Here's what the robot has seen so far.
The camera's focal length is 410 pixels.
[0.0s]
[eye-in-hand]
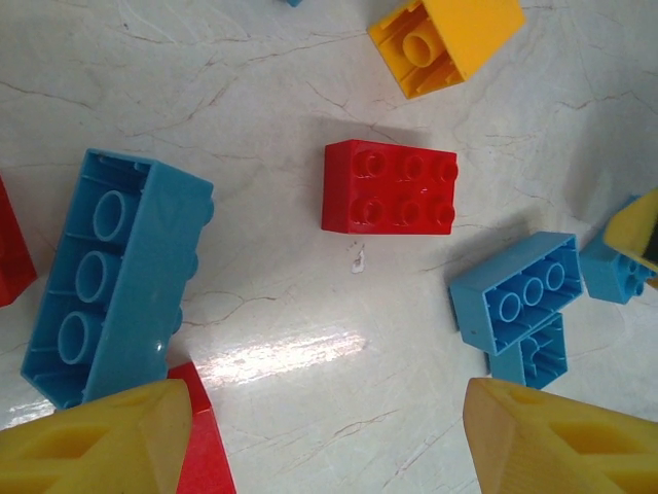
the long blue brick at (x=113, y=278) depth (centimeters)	9.9
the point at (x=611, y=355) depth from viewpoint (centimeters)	25.7
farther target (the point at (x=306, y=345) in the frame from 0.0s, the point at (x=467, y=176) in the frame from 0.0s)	point at (x=467, y=176) in the frame from 0.0s
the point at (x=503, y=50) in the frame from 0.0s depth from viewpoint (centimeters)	18.5
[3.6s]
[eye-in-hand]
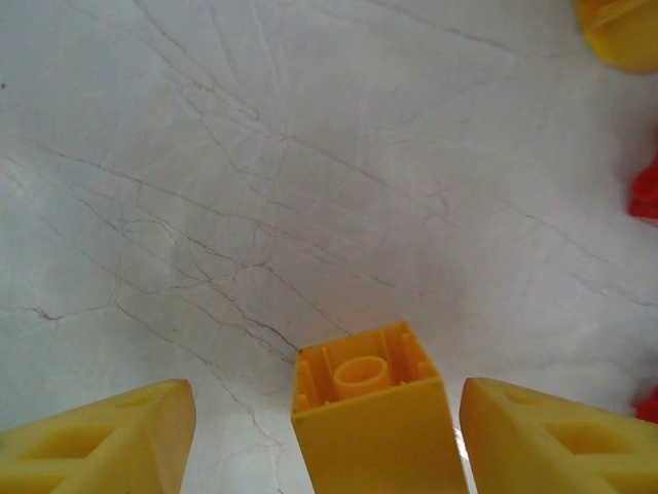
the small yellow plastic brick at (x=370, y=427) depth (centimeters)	8.0
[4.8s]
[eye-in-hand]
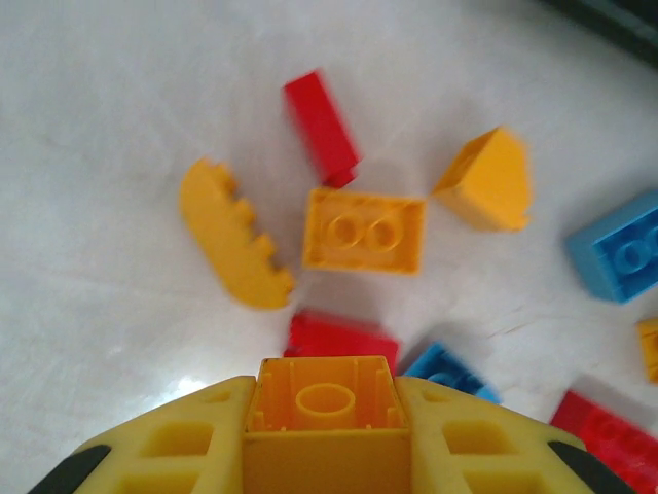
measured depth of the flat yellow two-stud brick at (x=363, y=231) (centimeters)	16.5
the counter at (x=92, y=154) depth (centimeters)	17.4
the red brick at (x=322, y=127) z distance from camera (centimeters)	15.2
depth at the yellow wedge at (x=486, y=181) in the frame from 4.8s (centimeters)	15.8
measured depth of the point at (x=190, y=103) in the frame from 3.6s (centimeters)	10.0
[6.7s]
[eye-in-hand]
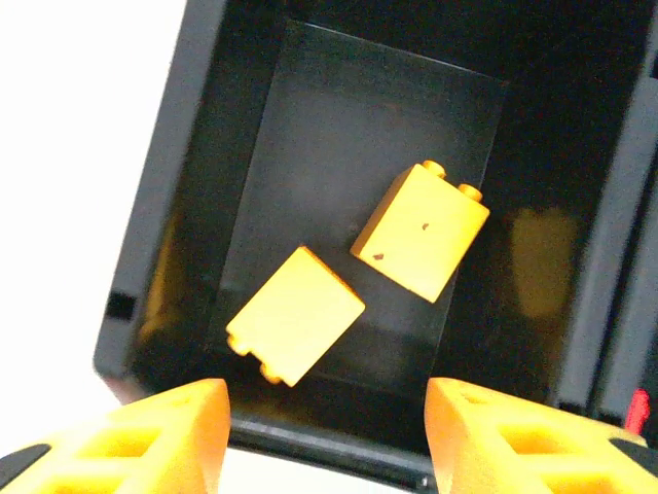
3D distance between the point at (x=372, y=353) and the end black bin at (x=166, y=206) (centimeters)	11.2
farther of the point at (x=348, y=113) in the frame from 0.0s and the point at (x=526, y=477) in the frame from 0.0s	point at (x=348, y=113) in the frame from 0.0s
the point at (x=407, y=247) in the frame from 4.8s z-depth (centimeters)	16.7
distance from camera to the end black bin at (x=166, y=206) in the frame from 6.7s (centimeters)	9.4
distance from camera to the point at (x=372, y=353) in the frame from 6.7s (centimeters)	17.3
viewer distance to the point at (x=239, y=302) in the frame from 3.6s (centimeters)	10.9
